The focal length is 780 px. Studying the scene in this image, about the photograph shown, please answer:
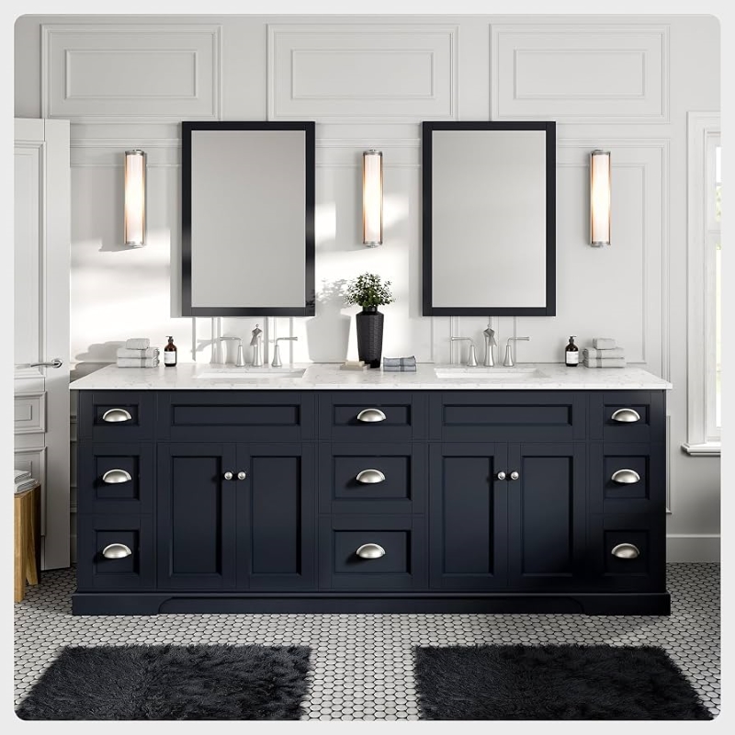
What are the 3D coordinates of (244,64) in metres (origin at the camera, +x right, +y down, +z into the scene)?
(-0.59, -1.46, 3.76)

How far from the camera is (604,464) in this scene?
3.22 m

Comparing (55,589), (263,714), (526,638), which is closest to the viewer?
(263,714)

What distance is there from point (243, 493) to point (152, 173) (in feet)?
5.46

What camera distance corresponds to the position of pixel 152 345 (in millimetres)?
3854

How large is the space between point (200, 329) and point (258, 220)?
1.99ft

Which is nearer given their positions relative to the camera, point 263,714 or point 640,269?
point 263,714

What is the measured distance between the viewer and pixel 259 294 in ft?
12.5

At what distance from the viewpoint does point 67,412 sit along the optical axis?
12.4ft

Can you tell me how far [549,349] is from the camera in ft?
12.7

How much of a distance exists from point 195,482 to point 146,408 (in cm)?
37

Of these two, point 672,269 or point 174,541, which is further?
point 672,269

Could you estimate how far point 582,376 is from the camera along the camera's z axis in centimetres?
336

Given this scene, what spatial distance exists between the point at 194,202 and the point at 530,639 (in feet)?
8.12

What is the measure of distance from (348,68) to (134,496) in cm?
222

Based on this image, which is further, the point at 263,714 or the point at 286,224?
the point at 286,224

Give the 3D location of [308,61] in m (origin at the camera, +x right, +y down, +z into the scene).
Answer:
(-0.29, -1.48, 3.76)

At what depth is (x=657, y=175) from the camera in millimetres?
3811

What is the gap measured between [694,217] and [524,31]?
122 cm

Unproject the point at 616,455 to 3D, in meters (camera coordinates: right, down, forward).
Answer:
(1.02, 0.36, 3.22)

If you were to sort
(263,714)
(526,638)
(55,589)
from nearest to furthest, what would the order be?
(263,714) → (526,638) → (55,589)

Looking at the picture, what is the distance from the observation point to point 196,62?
3.77m

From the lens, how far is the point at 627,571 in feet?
10.7
